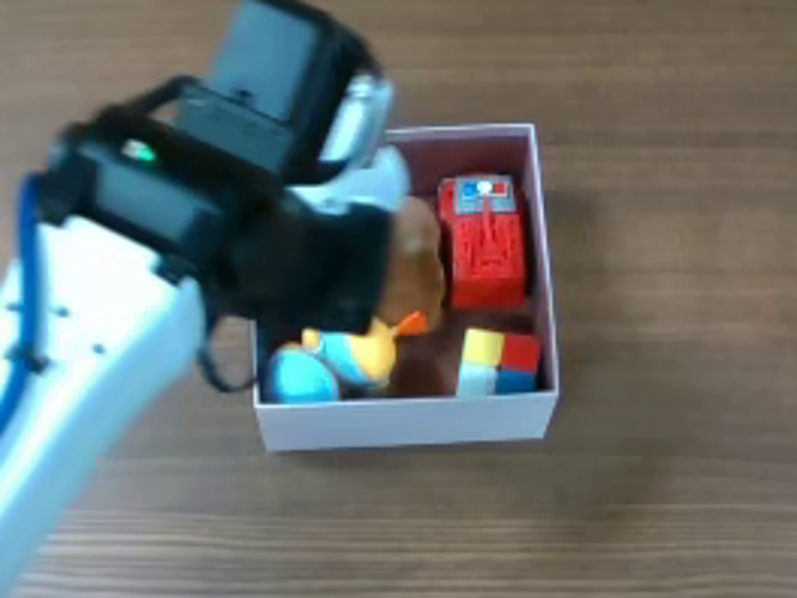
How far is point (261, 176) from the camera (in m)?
0.52
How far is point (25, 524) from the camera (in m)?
0.46
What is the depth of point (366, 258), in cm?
67.1
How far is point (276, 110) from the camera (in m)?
0.56
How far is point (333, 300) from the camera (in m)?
0.67
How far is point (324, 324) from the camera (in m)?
0.68
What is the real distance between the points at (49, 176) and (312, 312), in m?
0.20
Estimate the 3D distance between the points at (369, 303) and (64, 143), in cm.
19.3
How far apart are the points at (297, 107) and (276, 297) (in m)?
0.10
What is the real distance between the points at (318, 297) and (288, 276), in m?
0.05
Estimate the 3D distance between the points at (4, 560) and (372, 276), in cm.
26.9
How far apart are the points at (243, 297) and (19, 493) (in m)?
0.19
